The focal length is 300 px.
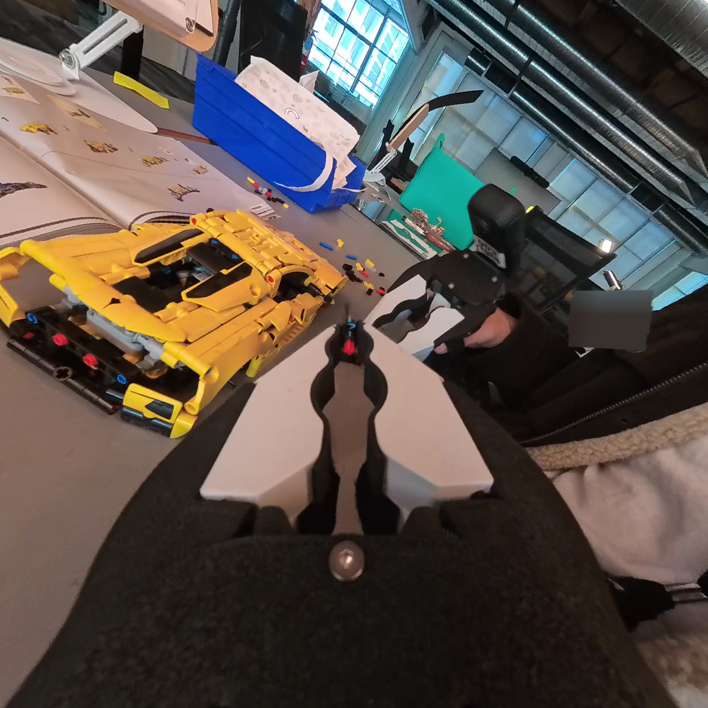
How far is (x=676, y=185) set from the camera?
431.7 cm

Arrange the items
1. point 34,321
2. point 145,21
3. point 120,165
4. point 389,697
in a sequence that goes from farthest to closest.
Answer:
point 145,21 → point 120,165 → point 34,321 → point 389,697

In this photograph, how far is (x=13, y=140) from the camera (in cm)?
23.6

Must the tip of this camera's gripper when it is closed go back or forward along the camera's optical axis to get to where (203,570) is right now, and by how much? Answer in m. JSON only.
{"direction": "back", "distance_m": 0.104}

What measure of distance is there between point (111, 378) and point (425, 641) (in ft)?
0.533

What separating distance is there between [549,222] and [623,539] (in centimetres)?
137.5

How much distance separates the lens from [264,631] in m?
0.042

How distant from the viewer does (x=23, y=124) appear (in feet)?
0.789

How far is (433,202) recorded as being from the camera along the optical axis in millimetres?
1338

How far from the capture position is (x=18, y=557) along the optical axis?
0.347ft

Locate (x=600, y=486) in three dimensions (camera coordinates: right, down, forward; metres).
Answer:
(0.218, 0.117, 0.263)

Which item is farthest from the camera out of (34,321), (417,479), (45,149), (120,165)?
(120,165)

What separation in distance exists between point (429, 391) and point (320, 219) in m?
0.551

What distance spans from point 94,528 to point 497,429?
0.520ft

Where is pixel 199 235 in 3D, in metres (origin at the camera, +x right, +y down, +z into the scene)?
(-0.098, -0.075, 0.189)

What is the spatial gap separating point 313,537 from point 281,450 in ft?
0.080

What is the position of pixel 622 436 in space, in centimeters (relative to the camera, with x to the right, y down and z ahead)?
(24.4, 7.4, 26.9)

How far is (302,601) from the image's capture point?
0.147ft

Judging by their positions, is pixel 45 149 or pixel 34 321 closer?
pixel 34 321

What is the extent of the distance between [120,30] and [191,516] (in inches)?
22.37

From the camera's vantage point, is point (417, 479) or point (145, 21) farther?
point (145, 21)

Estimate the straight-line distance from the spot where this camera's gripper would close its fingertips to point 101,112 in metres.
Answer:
0.481

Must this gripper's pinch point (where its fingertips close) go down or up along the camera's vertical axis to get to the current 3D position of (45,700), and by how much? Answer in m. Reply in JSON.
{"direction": "down", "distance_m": 0.060}

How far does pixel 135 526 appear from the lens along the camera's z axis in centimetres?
5.8

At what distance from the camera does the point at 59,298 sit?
180 millimetres

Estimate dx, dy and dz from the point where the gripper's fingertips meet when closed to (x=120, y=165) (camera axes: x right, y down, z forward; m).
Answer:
(-0.236, -0.177, 0.148)

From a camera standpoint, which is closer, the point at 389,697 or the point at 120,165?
the point at 389,697
